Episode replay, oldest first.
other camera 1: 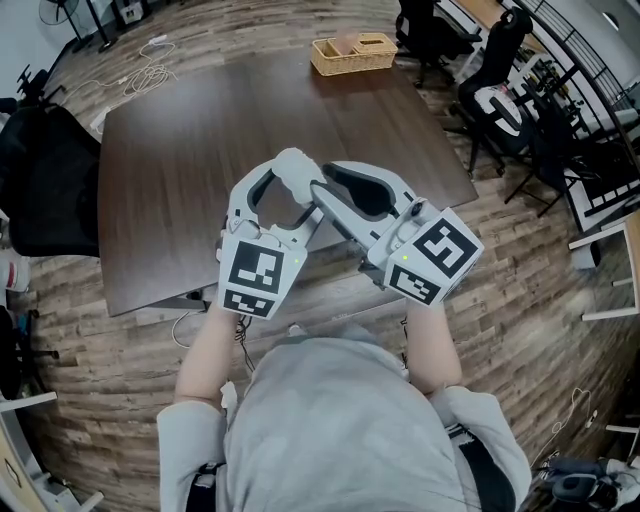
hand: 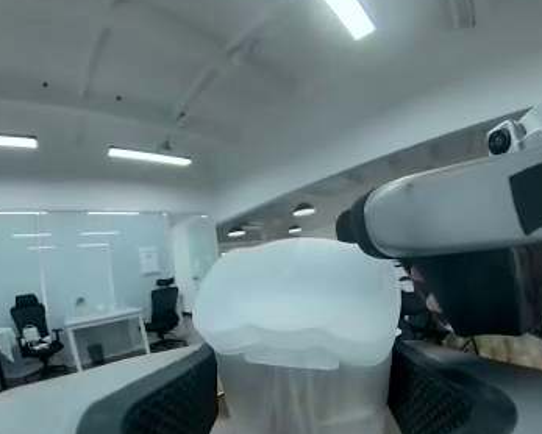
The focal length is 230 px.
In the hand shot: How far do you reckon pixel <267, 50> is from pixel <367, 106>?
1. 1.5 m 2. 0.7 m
1
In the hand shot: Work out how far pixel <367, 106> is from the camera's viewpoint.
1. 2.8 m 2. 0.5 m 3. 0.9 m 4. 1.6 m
1
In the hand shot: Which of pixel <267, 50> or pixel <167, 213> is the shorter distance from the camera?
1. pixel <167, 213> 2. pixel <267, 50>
2
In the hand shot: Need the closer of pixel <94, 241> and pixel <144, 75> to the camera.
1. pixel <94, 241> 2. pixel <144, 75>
2
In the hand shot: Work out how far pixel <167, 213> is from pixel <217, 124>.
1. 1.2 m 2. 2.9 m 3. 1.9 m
3
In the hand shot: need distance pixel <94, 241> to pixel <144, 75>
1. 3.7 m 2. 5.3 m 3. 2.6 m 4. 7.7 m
3
